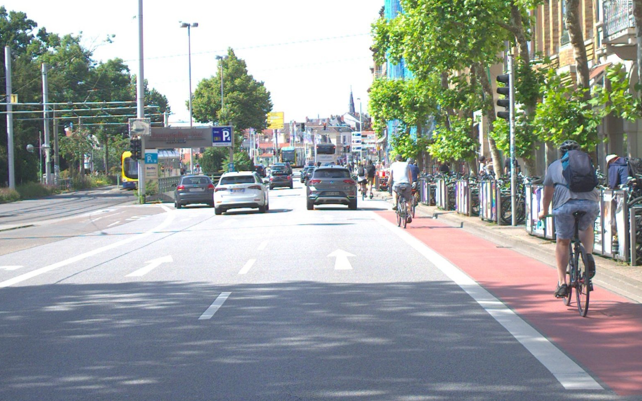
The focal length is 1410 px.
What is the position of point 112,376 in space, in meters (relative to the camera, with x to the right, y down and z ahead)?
(-1.48, 1.25, 10.11)

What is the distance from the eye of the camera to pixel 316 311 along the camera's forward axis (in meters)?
14.1

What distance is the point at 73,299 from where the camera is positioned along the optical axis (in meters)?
16.4

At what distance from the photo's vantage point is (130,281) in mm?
18917

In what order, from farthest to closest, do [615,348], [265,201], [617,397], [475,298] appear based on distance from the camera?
[265,201], [475,298], [615,348], [617,397]

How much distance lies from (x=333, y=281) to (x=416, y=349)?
21.1ft

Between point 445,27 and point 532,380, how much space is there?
25.8 meters

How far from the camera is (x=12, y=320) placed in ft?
46.4

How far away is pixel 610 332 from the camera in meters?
12.4

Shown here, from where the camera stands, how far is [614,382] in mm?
9720

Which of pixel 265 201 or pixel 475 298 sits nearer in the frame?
pixel 475 298

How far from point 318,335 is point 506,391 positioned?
10.4 feet

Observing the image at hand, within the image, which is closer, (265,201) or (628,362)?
(628,362)

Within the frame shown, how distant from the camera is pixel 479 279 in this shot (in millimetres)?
17936

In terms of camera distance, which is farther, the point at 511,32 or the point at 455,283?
the point at 511,32

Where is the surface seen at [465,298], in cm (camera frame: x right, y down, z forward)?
(158, 106, 1547)

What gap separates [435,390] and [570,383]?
0.99 meters

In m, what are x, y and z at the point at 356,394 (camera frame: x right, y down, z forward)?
(0.23, 1.24, 9.10)

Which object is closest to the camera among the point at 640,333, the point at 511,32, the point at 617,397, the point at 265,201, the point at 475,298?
the point at 617,397

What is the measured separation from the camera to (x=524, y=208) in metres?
31.4

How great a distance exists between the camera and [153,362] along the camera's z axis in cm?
1080

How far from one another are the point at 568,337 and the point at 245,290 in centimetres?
566

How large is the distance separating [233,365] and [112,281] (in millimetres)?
8831
